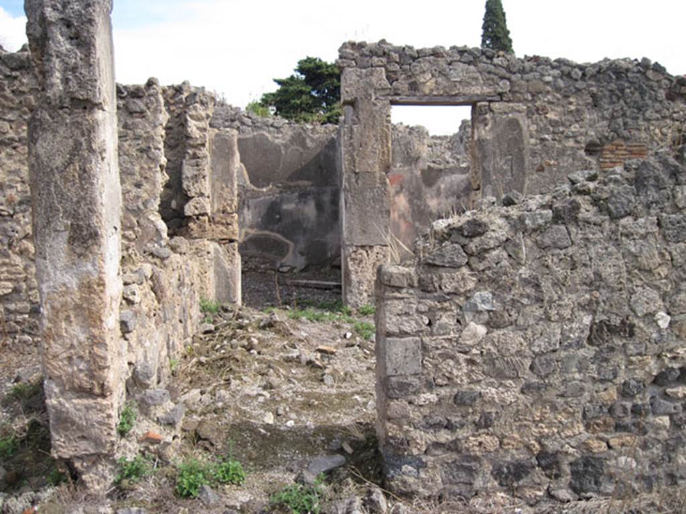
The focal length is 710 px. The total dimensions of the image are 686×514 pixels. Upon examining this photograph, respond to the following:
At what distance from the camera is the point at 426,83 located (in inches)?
357

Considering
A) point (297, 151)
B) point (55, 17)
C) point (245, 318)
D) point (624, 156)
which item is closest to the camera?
point (55, 17)

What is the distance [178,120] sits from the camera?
8.08 m

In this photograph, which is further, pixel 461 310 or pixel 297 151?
pixel 297 151

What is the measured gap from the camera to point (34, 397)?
4664 millimetres

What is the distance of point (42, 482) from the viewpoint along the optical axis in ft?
13.0

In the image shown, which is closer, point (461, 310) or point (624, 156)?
point (461, 310)

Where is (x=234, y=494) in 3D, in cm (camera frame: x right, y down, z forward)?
(-60, 131, 389)

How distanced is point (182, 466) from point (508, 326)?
77.4 inches

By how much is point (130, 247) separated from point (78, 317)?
2.12 metres

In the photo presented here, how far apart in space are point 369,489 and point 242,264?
26.9 ft

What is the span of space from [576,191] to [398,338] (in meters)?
1.28

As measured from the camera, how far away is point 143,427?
13.5 ft

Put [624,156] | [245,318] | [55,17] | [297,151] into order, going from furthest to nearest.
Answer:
[297,151] > [624,156] > [245,318] > [55,17]

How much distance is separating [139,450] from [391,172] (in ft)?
29.4

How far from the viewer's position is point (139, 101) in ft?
22.4

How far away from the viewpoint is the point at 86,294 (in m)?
3.75

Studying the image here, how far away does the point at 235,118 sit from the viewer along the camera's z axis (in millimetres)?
12406

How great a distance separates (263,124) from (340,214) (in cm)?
289

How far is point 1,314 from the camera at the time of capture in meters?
6.52

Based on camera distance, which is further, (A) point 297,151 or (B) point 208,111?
(A) point 297,151

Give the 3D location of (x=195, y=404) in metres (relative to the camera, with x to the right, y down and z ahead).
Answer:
(-1.04, 1.04, 4.97)

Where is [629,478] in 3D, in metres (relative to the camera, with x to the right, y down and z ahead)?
(1.61, 1.25, 3.96)
